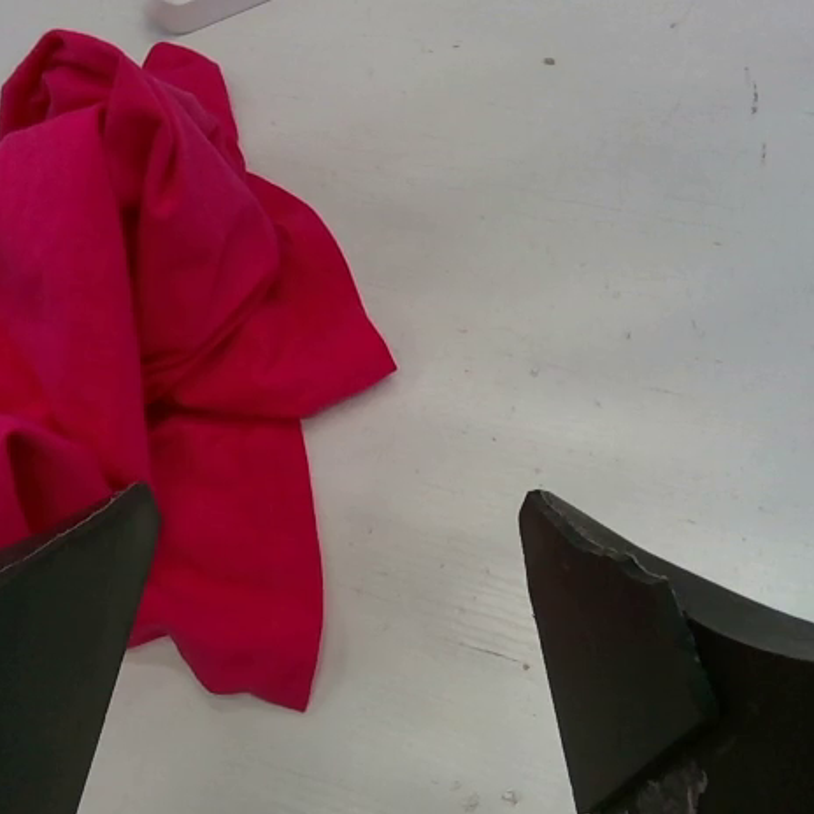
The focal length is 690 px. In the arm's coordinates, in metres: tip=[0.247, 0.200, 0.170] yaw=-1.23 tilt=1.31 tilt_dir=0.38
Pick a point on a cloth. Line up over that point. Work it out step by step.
Cloth: pixel (141, 311)
Where the gripper would land: (405, 618)
Error right in the image ≈ -0.098 m
Error up in the image ≈ 0.112 m
Image right, in the arm's axes = (cos(yaw), sin(yaw)) = (cos(-1.23), sin(-1.23)) = (0.334, -0.942)
Image up, in the arm's axes = (-sin(yaw), cos(yaw)) = (0.942, 0.334)
Move = error right · image right + error up · image up = -0.098 · (0.334, -0.942) + 0.112 · (0.942, 0.334) = (0.073, 0.130) m
Goal = tip + move = (0.247, 0.200) + (0.073, 0.130) = (0.320, 0.330) m
Distance to move = √(0.073² + 0.130²) = 0.149 m
Already lined up (within 0.02 m)? 0.149 ≥ 0.02, so no
